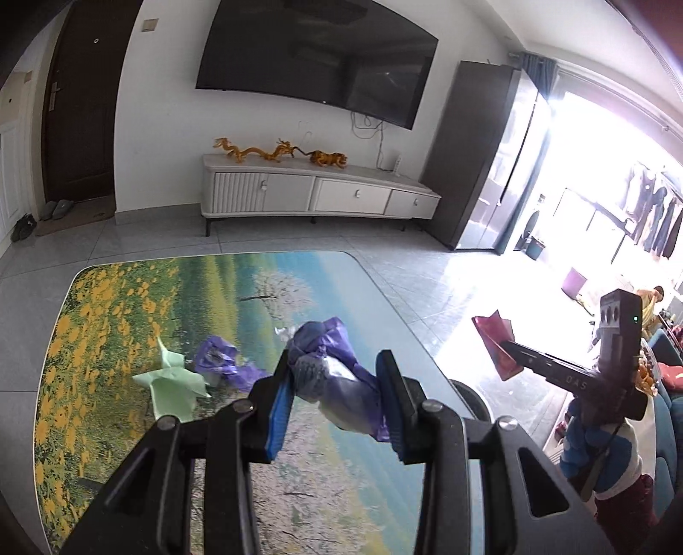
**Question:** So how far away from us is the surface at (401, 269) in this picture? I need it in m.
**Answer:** The depth is 1.574 m.

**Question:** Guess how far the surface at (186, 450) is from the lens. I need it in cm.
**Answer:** Depth: 6.1 cm.

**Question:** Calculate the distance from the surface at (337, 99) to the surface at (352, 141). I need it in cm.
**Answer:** That's roughly 36.2 cm.

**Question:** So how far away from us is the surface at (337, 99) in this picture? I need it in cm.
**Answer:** The camera is 135.5 cm from the surface at (337, 99).

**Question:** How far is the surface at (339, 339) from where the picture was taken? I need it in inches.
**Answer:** Maybe 4.4 in.

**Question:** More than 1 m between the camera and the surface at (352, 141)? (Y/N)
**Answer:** Y.

